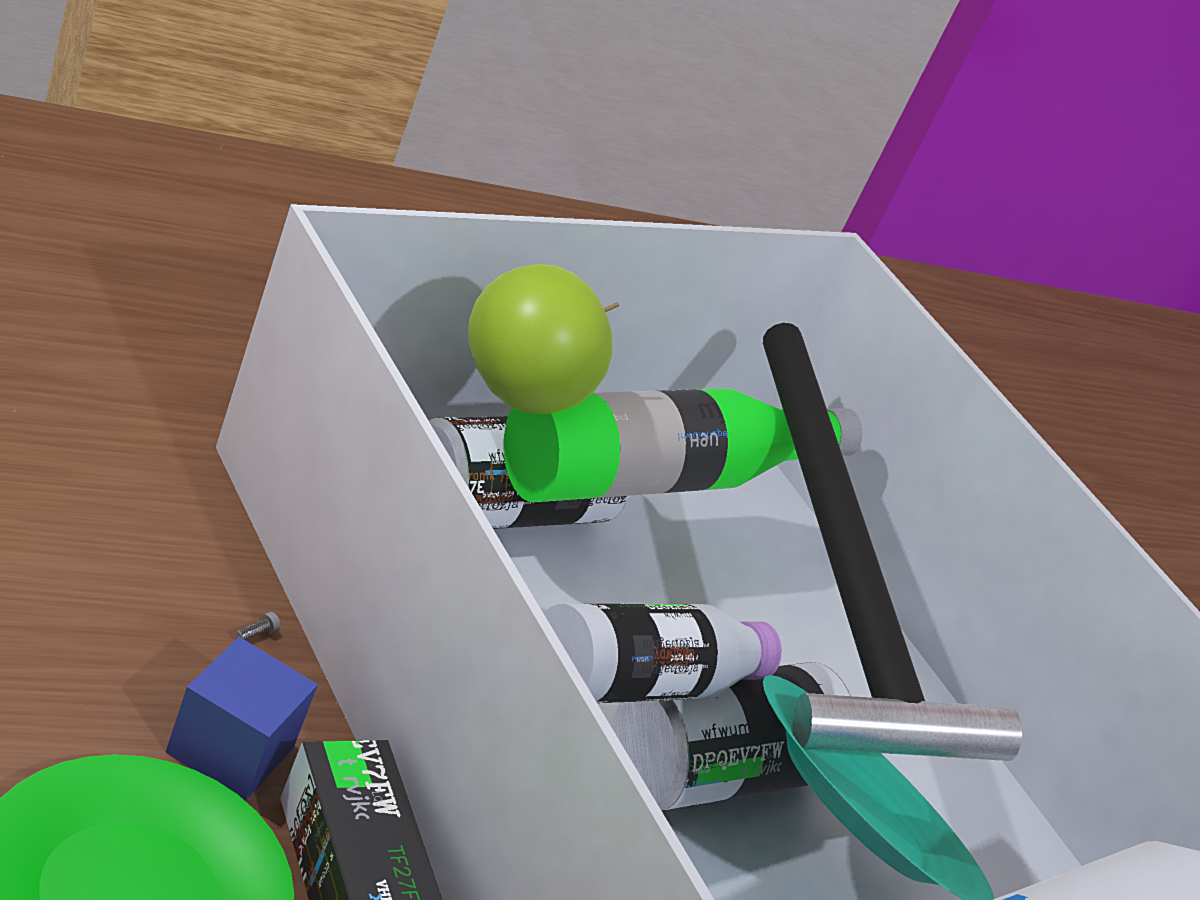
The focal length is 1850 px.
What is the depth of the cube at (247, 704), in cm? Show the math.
Actual size ≈ 6.3 cm
Opposite edges: (205, 774), (275, 659)
Size in pixels = sqrt((275 - 205)^2 + (774 - 659)^2) = 135 px
Depth = focal length * actual size / size in pixels = 1850 * 6.3 / 135 = 86.3 cm
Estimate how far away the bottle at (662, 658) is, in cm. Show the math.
Actual size ≈ 4.7 cm
Opposite edges: (662, 604), (662, 700)
Size in pixels = 700 - 604 = 96 px
Depth = focal length * actual size / size in pixels = 1850 * 4.7 / 96 = 90.6 cm
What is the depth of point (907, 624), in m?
1.17
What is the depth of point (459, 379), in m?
1.12
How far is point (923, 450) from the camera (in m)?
1.16
